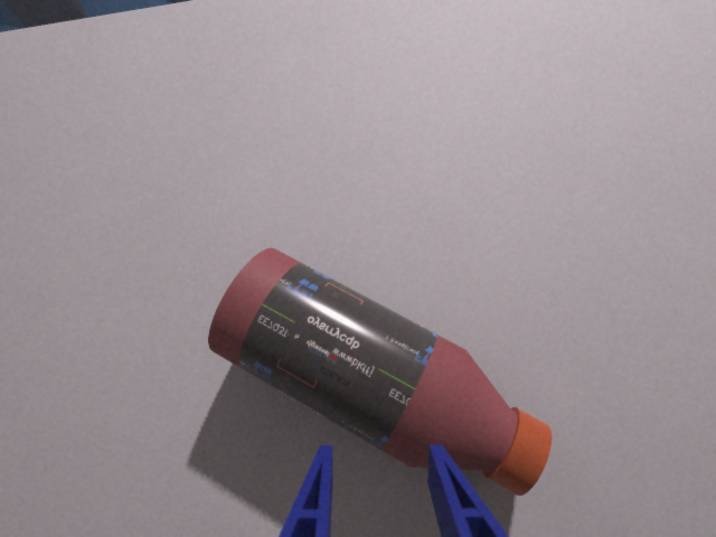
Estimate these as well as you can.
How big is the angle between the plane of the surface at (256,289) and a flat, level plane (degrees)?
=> 11
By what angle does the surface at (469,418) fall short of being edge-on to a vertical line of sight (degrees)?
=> 64
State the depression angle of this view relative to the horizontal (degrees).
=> 75
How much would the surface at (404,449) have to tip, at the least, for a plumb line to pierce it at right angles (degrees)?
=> 51
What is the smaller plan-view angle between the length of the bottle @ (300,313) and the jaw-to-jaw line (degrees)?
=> 29
